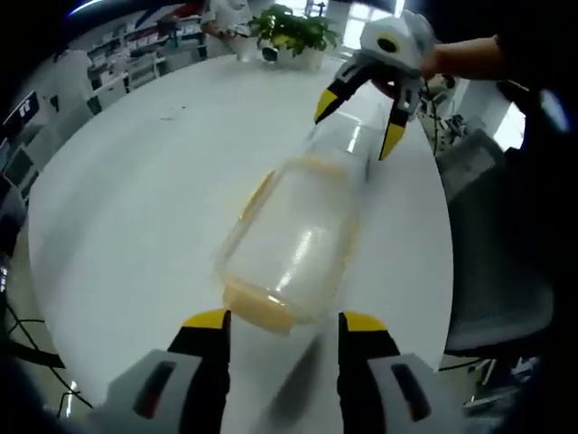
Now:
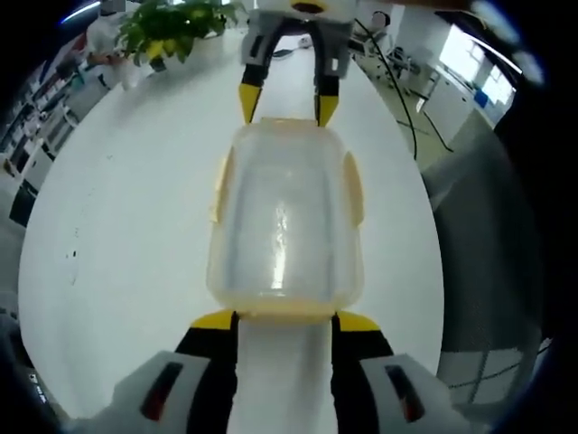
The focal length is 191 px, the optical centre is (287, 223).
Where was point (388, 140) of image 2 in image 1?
[417, 136]
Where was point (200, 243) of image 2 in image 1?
[300, 120]
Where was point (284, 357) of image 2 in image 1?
[336, 171]
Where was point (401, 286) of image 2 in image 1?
[414, 182]
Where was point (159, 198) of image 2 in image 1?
[275, 102]
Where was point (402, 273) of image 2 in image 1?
[415, 177]
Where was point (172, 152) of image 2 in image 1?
[286, 92]
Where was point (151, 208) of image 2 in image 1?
[268, 103]
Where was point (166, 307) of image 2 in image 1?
[264, 132]
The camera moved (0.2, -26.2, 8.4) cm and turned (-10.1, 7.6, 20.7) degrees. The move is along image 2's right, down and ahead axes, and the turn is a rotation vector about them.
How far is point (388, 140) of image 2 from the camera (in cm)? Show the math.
In image 1: (417, 136)
Lens distortion: too large to triangulate
Depth ≈ 29.6 cm
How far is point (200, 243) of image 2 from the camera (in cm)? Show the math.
In image 1: (300, 120)
Lens distortion: too large to triangulate
Depth ≈ 20.0 cm
